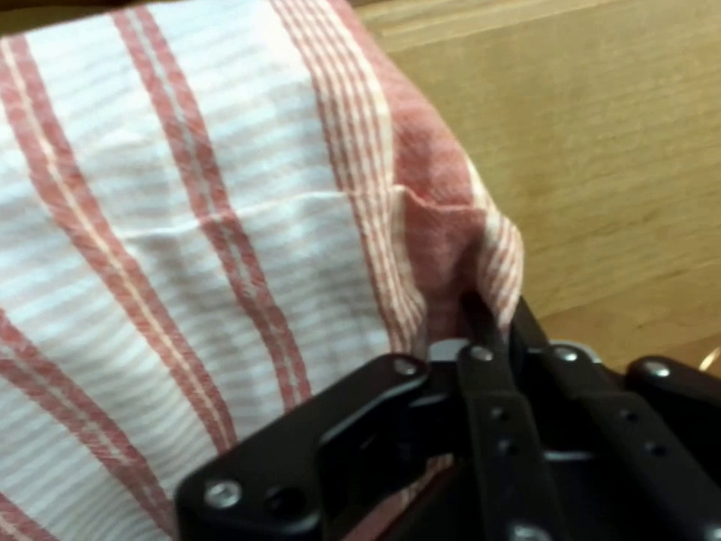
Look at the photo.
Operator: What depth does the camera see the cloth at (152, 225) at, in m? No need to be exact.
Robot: about 0.14 m
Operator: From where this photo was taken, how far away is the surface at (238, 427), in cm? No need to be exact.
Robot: about 18 cm
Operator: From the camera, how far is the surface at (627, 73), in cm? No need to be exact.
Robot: about 21 cm
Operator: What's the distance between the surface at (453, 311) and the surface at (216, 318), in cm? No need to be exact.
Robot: about 7 cm
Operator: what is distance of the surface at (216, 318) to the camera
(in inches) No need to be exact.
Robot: about 6 in
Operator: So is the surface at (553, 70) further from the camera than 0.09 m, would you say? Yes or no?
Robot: yes
